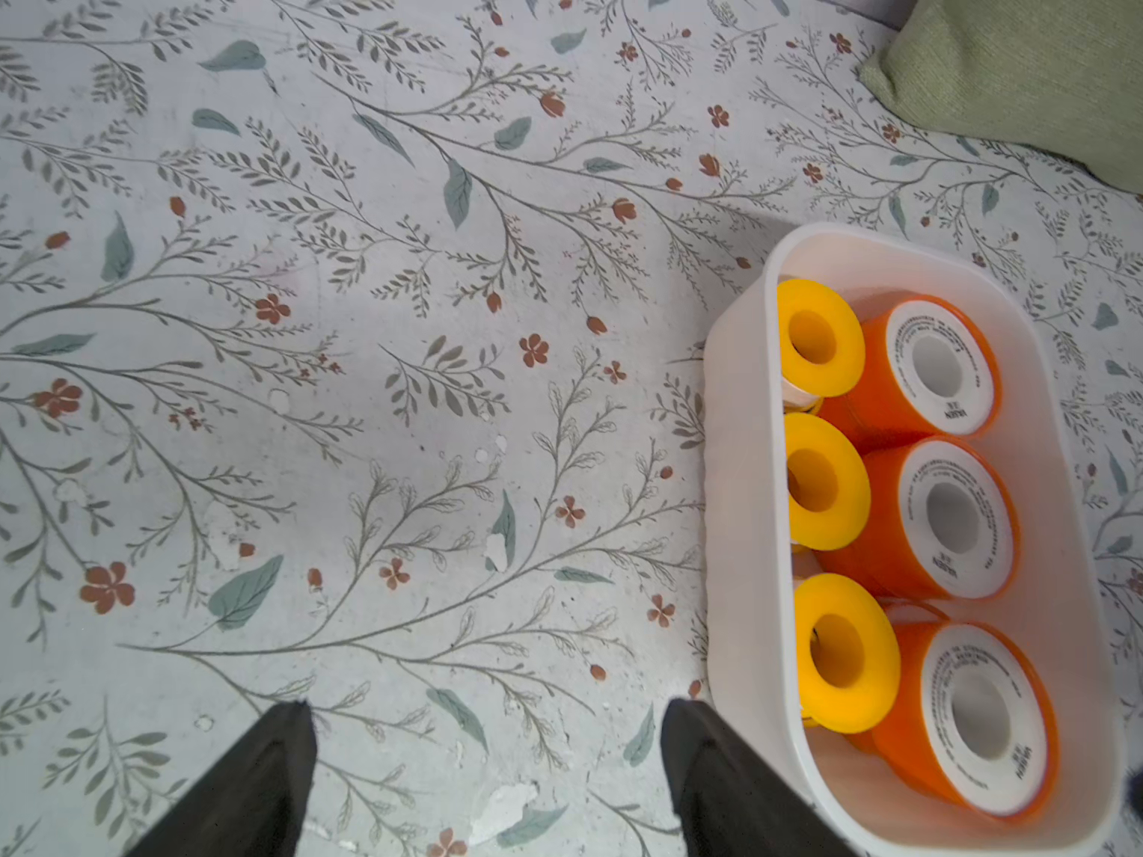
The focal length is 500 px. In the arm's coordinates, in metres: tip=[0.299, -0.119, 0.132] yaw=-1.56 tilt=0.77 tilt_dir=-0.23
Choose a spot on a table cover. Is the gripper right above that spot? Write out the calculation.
Table cover: pixel (285, 467)
Spot straight below the gripper: (437, 654)
Gap right in the image ≈ -0.067 m
Gap up in the image ≈ 0.073 m
Image right, in the arm's axes = (cos(yaw), sin(yaw)) = (cos(-1.56), sin(-1.56)) = (0.011, -1.000)
Image up, in the arm's axes = (-sin(yaw), cos(yaw)) = (1.000, 0.011)
Move = gap right × image right + gap up × image up = -0.067 × (0.011, -1.000) + 0.073 × (1.000, 0.011) = (0.072, 0.068) m
New position = tip + move = (0.299, -0.119) + (0.072, 0.068) = (0.371, -0.051) m
Distance to move = √(0.072² + 0.068²) = 0.099 m
Lined up (within 0.02 m)? 0.099 ≥ 0.02, so no
